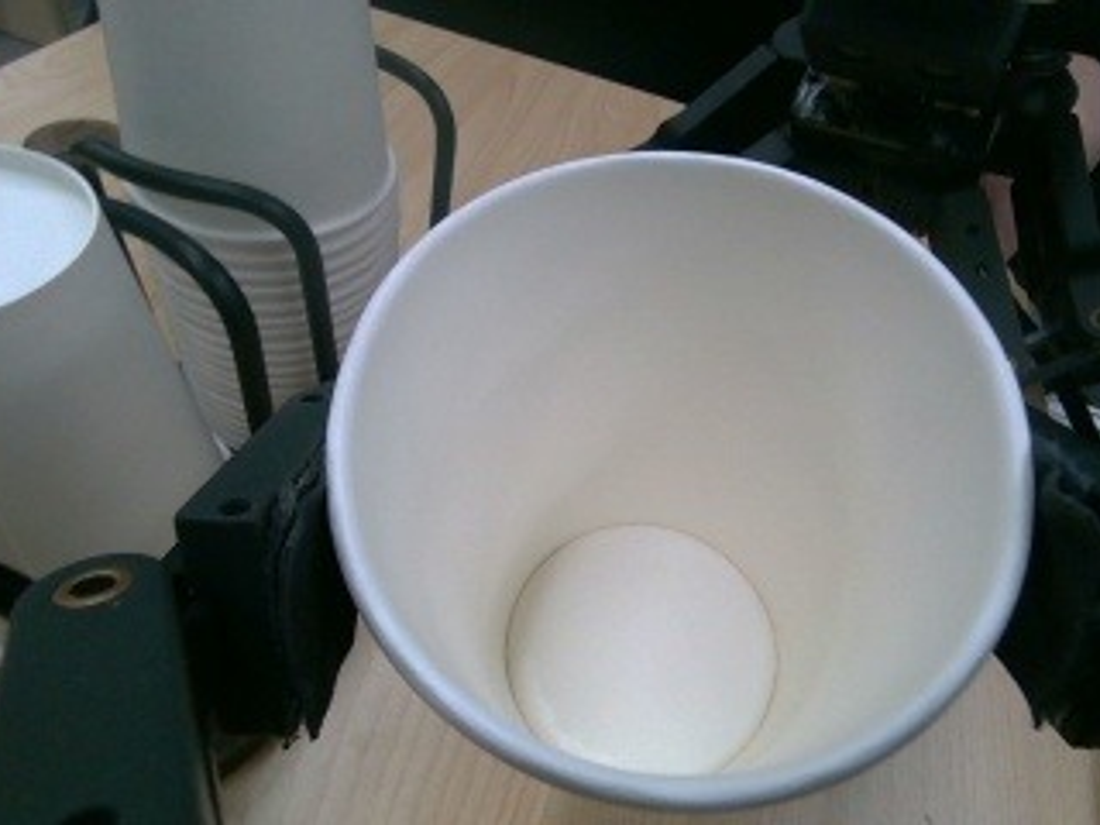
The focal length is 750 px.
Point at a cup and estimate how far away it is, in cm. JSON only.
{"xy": [651, 500], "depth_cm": 15.0}
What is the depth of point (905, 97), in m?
0.182
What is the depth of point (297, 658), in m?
0.074
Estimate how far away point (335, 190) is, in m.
0.202
